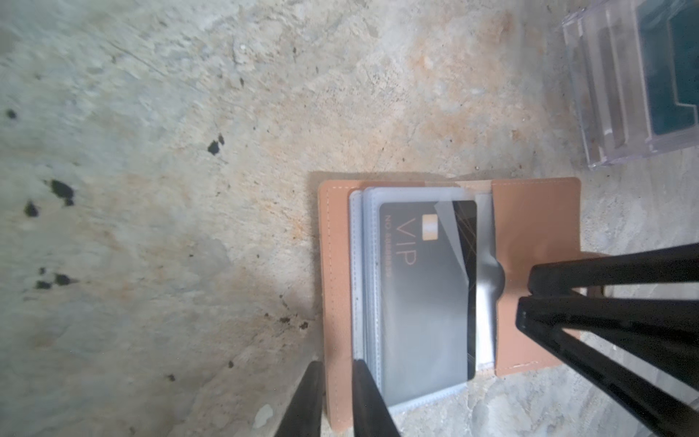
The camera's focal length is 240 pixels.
Operator: how far away is the dark grey VIP card from the camera in this shot
Use cm. Tell me briefly.
Robot: About 11.3 cm from the camera.
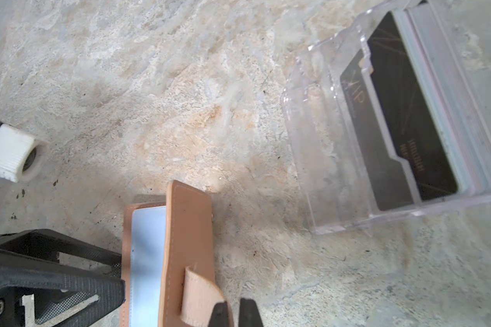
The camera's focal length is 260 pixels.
Operator: how far away is the dark grey VIP card at (410, 124) from the camera in this shot
Use cm. Tell me briefly.
Robot: About 12.5 cm from the camera.
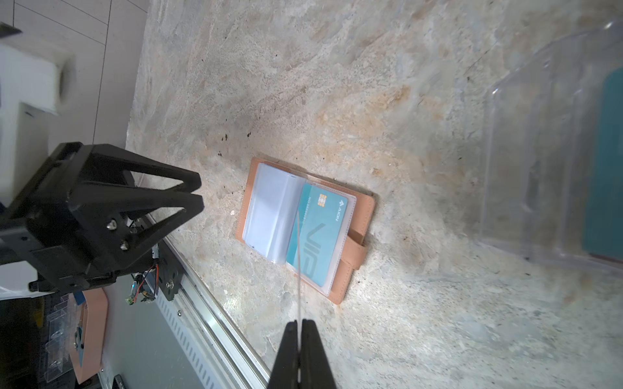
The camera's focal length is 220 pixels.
Operator: how far away is the teal credit card from the camera in this shot
Use cm. Tell me briefly.
Robot: About 22.5 cm from the camera.
